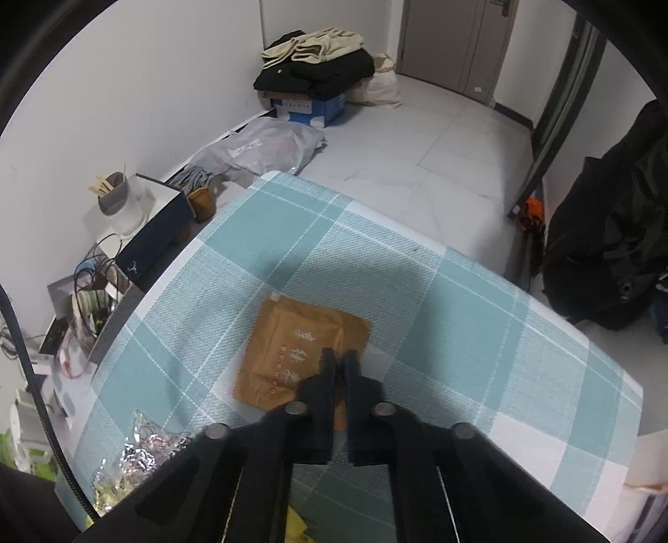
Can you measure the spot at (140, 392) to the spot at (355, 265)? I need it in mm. 156 mm
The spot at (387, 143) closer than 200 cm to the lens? yep
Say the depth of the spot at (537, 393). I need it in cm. 11.5 cm
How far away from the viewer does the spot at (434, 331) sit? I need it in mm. 135 mm
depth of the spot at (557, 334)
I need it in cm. 13.1 cm
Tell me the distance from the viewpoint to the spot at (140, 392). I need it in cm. 11.1 cm
